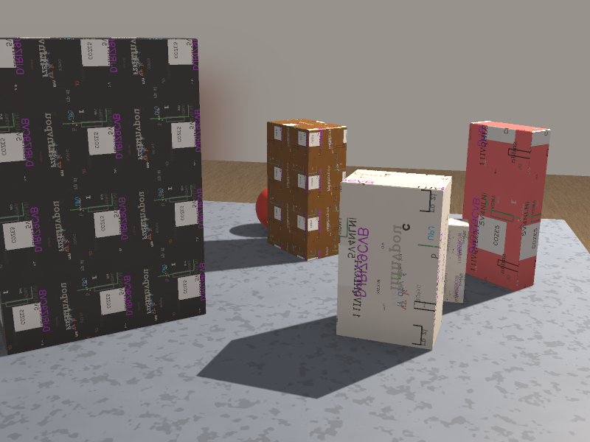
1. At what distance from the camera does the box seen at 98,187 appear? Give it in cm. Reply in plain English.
About 63.9 cm.
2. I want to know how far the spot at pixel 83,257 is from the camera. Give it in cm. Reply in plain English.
The camera is 64.9 cm from the spot at pixel 83,257.
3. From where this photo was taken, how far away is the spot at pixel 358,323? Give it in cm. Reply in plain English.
The spot at pixel 358,323 sits about 67.1 cm away.
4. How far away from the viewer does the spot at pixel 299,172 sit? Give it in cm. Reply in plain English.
About 88.4 cm.
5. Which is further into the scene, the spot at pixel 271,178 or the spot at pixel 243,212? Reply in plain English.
The spot at pixel 243,212, it's more distant.
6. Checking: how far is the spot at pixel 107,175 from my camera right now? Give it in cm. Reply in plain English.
Depth: 64.1 cm.
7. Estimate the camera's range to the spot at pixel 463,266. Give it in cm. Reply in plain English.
Approximately 75.4 cm.
